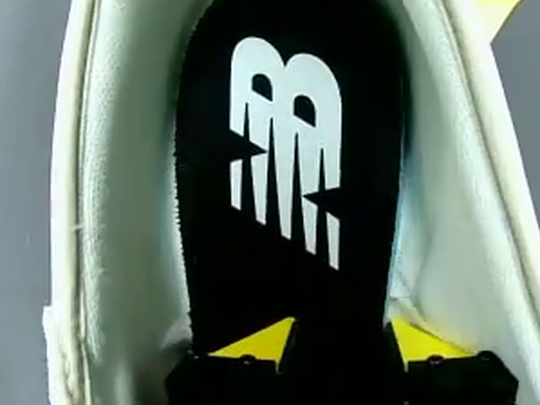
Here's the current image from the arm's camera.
Quick one: depth of the surface at [235, 145]?
A) 10.2 centimetres B) 5.8 centimetres
Answer: A) 10.2 centimetres
Quick one: depth of the surface at [524, 0]?
A) 10.8 centimetres B) 42.0 centimetres C) 21.3 centimetres D) 82.8 centimetres
Answer: A) 10.8 centimetres
Quick one: depth of the surface at [325, 212]?
A) 9.7 centimetres B) 16.4 centimetres
Answer: A) 9.7 centimetres
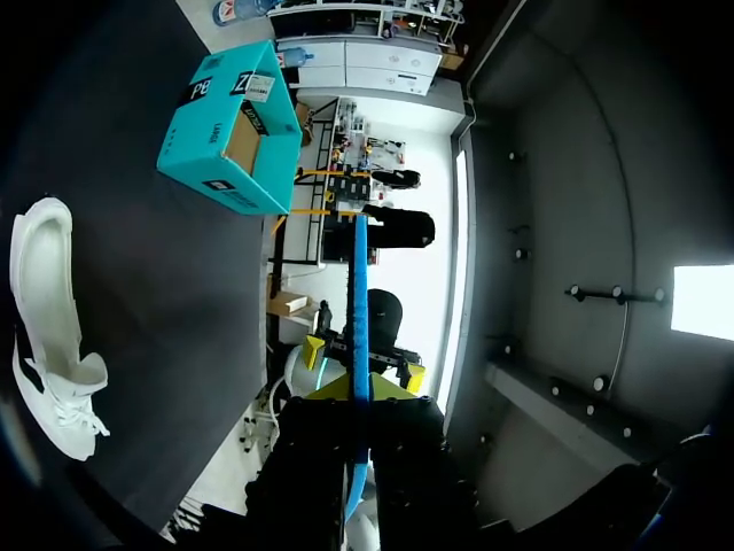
Quick one: depth of the surface at [305, 119]?
A) 268.8 centimetres B) 128.1 centimetres
Answer: A) 268.8 centimetres
Quick one: depth of the surface at [559, 282]?
A) 355.0 centimetres B) 204.3 centimetres
Answer: B) 204.3 centimetres
Quick one: depth of the surface at [564, 317]?
A) 108.9 centimetres B) 190.0 centimetres
Answer: B) 190.0 centimetres
